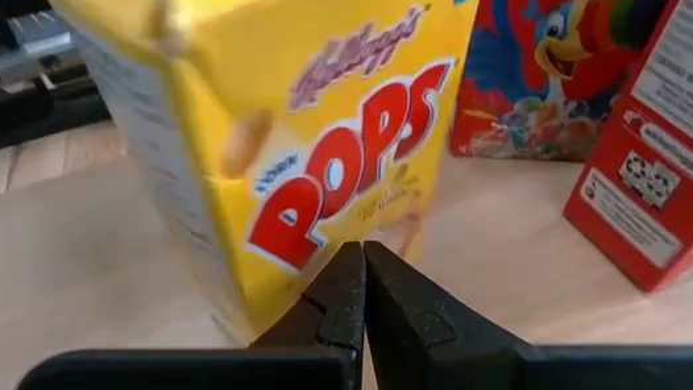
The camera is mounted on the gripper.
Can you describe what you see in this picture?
A tilted yellow box of Kellogg's Corn Pops is just beyond the dark gripper fingers, with two mostly red boxes standing on a light wooden surface to the right.

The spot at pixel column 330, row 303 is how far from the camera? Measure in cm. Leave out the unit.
7.1

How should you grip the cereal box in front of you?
Grip it gently by its sides so the thin cardboard doesn't get crushed.

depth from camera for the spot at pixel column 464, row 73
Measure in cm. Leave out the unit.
17.3

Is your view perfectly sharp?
No, it's somewhat blurry.

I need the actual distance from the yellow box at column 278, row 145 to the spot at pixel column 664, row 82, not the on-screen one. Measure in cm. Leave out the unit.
11.2

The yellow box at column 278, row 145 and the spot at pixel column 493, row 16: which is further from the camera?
spot at pixel column 493, row 16

